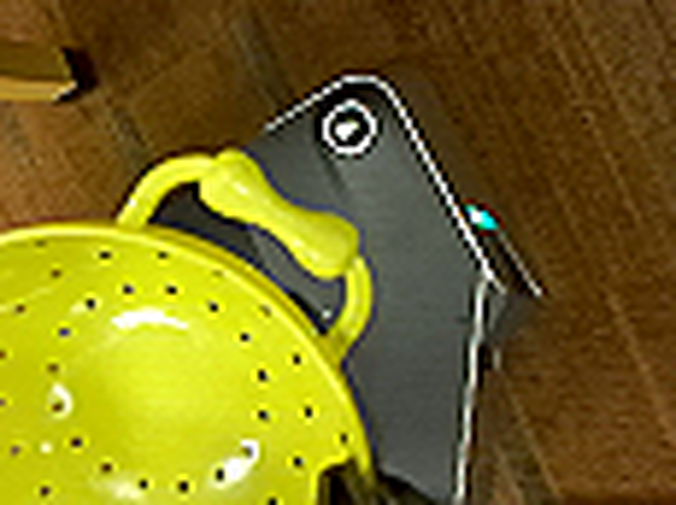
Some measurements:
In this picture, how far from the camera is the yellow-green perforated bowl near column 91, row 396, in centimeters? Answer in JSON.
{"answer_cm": 14.6}
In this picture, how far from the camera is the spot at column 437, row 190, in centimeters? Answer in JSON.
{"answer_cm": 53.6}
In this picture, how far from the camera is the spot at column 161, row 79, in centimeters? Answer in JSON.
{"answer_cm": 94.8}
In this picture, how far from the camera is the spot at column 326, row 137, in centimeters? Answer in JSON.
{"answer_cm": 56.4}
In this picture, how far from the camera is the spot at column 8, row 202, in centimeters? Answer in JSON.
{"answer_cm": 117.7}
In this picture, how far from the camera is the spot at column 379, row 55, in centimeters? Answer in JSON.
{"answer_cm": 81.6}
